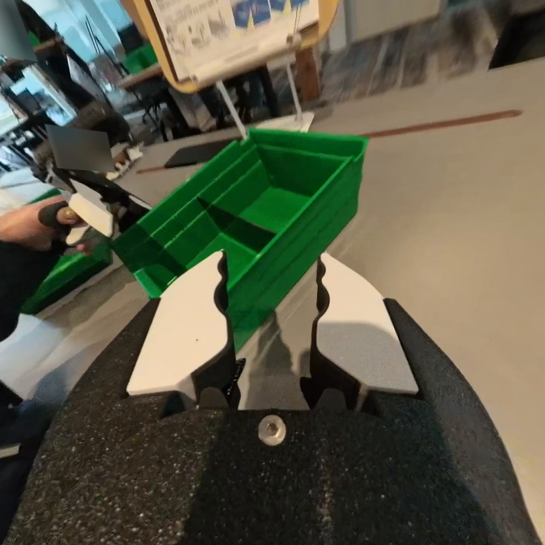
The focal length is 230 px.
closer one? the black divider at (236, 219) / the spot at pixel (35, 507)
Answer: The spot at pixel (35, 507) is in front.
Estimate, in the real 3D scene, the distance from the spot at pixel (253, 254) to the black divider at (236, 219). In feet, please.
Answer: I'd say 0.2 ft.
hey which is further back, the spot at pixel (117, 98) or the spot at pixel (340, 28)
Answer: The spot at pixel (117, 98) is the farther one.
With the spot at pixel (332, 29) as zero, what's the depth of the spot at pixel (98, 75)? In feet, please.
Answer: The spot at pixel (98, 75) is farther by 4.9 ft.
